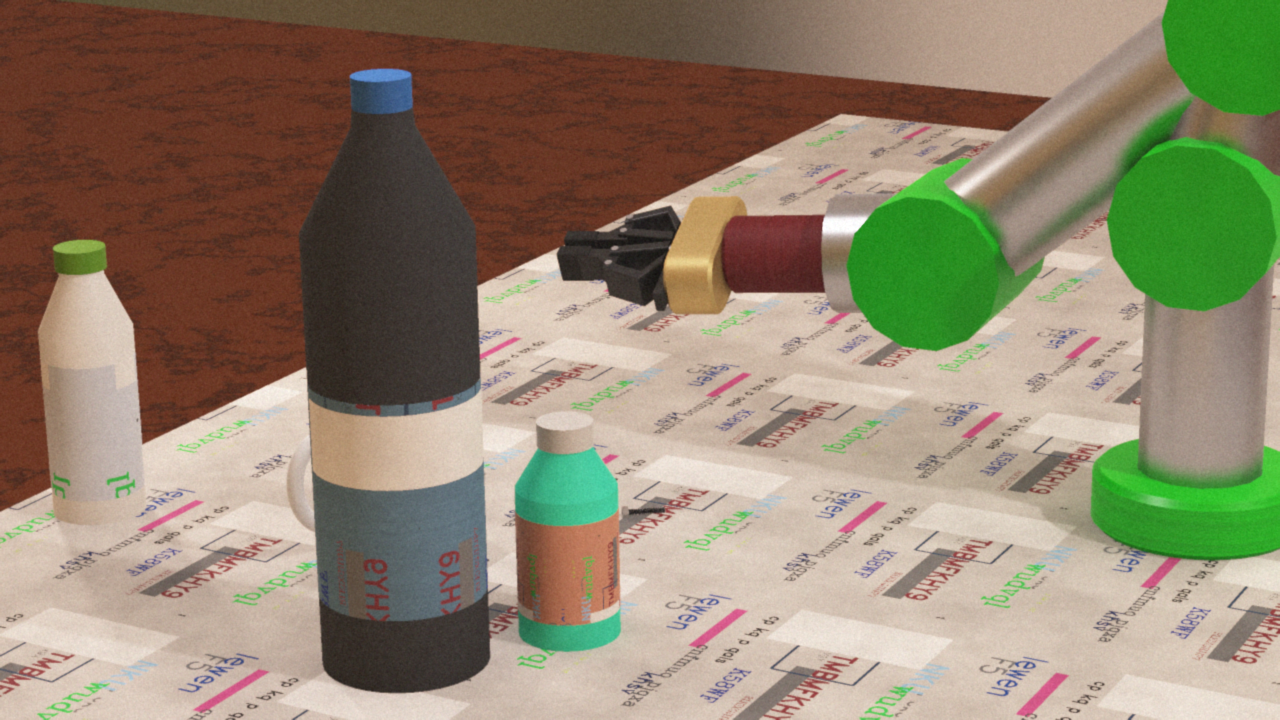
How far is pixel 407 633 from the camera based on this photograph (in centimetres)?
139.8

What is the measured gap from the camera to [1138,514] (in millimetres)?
1567

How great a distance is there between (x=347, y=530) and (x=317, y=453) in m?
0.042

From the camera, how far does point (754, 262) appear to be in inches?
66.09

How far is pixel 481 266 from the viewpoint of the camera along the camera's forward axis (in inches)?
192.04

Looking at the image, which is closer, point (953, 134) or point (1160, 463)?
point (1160, 463)

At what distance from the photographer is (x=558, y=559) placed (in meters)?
1.438

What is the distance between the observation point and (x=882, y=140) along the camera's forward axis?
2.545m

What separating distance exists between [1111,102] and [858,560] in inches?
11.57

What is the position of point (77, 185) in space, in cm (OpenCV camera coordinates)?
(-111.6, -34.6, 548.1)

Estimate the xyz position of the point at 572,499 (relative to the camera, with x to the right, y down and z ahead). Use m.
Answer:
(-0.035, 0.072, 1.429)

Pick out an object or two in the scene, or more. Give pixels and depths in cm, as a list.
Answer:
- bottle [567, 540]: 143.5 cm

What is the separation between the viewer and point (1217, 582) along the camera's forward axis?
1.530 metres

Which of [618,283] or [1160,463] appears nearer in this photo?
[1160,463]

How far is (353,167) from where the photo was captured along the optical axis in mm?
1347

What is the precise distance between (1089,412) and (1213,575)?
28.2cm

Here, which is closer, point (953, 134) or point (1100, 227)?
point (1100, 227)

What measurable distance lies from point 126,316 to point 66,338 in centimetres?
4.1
